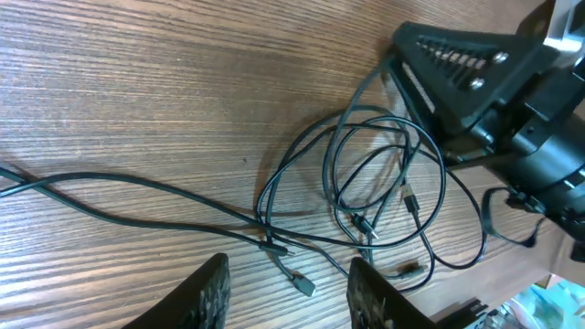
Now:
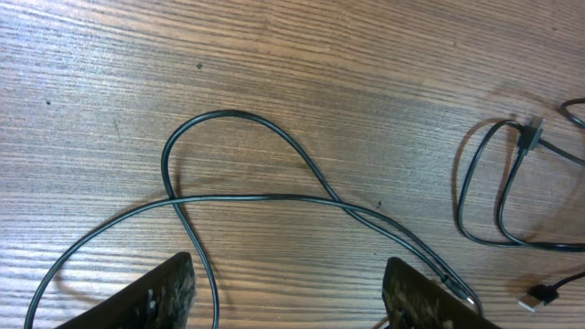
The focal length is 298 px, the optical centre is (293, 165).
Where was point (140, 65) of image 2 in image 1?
out of view
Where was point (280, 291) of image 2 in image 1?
[155, 267]
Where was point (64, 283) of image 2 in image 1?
out of view
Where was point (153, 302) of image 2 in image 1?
on the gripper
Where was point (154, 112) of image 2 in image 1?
out of view
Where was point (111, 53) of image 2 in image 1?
out of view
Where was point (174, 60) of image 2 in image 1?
out of view
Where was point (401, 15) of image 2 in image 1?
out of view
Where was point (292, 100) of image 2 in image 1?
[122, 58]
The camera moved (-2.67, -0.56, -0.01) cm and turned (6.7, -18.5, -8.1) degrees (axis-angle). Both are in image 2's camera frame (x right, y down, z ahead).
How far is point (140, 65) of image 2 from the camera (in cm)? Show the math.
Match in image 1: out of view, so can't triangulate
Estimated depth ≈ 15.7 cm
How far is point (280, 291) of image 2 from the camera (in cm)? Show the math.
Match in image 1: (155, 267)
Lens distortion: small
Corrected for the turn = (155, 267) rotated by (-6.7, 18.5, 8.1) degrees = (242, 283)
Disparity in x = 242 − 280 = -38 px
Pixels from centre = 242 − 293 = -51 px
Depth = (focal length × move right − pixels from centre × move ahead) ÷ disparity = (298 × (-2.67) − (-51) × (-0.01)) ÷ (-38) = (-795.66 − 0.51) ÷ (-38) = -796.17 ÷ (-38) = 21.0 cm
